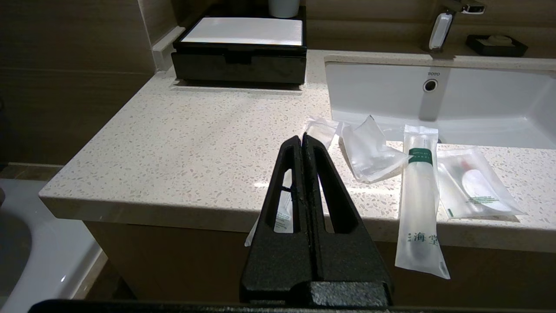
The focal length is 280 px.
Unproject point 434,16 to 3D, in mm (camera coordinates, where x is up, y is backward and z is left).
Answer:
(322, -631, -348)

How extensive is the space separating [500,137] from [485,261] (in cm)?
44.0

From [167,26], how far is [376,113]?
1.670 ft

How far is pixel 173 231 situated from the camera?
12.57 inches

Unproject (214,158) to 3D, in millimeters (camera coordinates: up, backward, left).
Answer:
(3, -350, 80)

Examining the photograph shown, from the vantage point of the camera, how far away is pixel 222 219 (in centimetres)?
29.3

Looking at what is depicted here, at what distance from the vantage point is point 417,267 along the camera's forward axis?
0.713 feet

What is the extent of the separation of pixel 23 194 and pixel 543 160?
37.76 inches

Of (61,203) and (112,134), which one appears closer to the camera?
(61,203)

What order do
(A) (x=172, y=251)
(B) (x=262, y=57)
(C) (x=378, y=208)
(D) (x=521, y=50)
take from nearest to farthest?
(C) (x=378, y=208)
(A) (x=172, y=251)
(B) (x=262, y=57)
(D) (x=521, y=50)

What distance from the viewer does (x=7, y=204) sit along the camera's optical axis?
607 millimetres

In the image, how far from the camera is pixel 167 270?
15.42 inches

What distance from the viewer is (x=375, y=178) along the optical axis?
1.027ft

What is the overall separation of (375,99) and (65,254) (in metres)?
0.712

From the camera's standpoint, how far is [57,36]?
521mm

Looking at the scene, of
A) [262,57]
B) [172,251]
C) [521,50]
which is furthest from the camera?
[521,50]

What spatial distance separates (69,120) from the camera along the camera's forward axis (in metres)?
0.658

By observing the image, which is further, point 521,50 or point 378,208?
point 521,50

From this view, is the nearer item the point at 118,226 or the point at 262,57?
the point at 118,226

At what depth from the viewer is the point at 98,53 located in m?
0.534

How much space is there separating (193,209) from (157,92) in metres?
0.280

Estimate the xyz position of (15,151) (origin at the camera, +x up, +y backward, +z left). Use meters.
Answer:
(0.024, -0.758, 0.716)

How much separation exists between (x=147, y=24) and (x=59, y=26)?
16.7 cm
